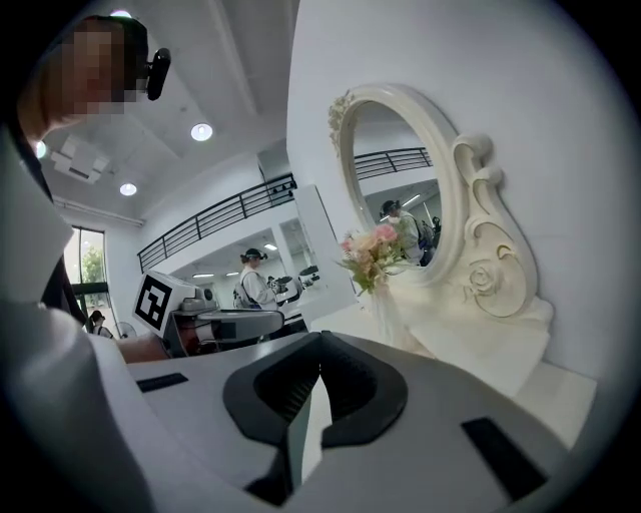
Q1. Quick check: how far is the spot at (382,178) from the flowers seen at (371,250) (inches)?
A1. 155.4 inches

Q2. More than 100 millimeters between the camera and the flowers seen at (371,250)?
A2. yep

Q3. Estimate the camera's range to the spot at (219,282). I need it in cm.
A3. 464.3 centimeters

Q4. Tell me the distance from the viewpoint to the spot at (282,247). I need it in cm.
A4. 347.9 centimeters

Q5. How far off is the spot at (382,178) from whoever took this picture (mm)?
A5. 3387 millimeters

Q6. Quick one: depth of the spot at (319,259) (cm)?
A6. 146.5 centimeters

